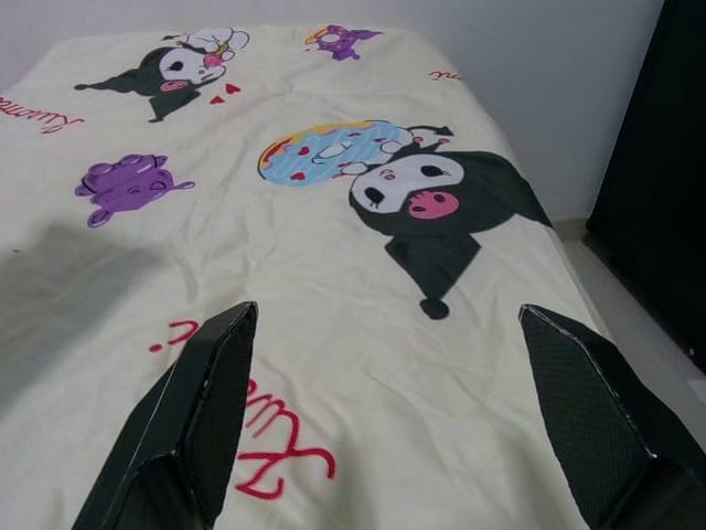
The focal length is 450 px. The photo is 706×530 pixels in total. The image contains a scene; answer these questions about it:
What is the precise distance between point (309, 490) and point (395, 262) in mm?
152

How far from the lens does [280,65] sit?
623 millimetres

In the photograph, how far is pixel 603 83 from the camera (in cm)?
83.3

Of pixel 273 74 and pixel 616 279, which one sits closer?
pixel 273 74

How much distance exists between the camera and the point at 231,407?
0.281ft

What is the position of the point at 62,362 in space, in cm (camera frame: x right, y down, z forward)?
(-15.9, 5.9, 24.5)

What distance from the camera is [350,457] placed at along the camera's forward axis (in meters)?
0.189

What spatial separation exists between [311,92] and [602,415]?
53.9 cm

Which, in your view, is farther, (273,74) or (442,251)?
(273,74)

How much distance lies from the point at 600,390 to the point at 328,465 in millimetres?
137

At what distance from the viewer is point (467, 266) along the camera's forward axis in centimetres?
27.9

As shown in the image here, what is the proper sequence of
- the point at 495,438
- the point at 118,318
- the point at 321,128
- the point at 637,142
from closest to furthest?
the point at 495,438 → the point at 118,318 → the point at 321,128 → the point at 637,142

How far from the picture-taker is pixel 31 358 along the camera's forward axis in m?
0.249

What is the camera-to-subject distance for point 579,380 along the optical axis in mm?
85

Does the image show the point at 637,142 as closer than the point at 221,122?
No

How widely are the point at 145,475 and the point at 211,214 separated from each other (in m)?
0.322

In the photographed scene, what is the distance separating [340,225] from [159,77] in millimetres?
448

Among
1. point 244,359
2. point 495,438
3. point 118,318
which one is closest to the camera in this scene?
point 244,359

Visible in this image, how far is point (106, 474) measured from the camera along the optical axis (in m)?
0.063

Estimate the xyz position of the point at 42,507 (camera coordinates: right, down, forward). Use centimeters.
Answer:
(-12.3, 10.0, 17.8)

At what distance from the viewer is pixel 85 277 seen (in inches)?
12.09

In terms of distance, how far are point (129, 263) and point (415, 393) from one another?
22.5 cm

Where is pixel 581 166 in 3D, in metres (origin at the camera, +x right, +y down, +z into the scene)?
(0.472, -0.184, 0.918)
